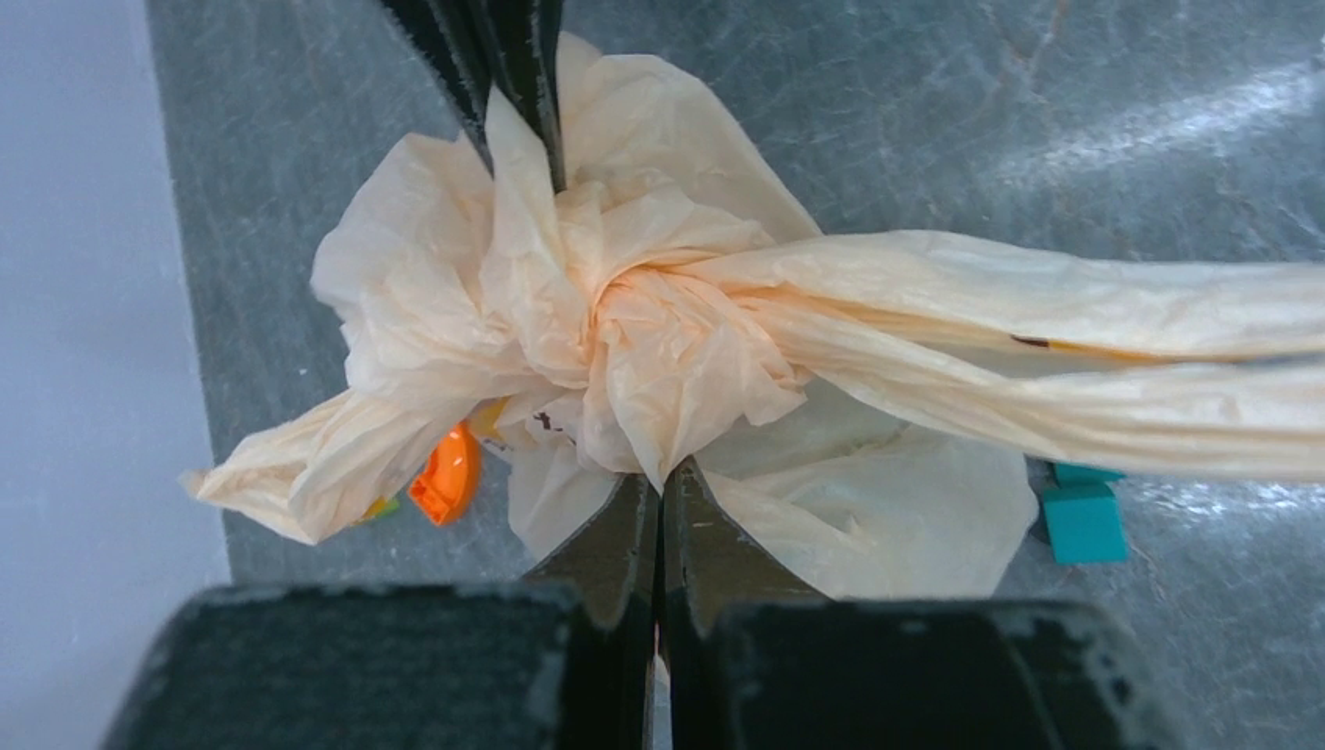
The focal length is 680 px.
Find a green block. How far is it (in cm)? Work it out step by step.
Location: (1083, 519)
Endpoints: (1076, 486), (1092, 561)
Span in the image = √((1092 − 1076)² + (561 − 486)²) = 77 px
Actual span ≈ 2.9 cm
Depth = focal length × actual span / span in the image = 680 × 2.9 / 77 = 25.6 cm
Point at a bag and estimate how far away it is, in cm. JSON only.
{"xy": [641, 303], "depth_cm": 12.7}
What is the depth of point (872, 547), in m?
0.161
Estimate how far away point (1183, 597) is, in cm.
26.9
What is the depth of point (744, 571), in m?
0.083
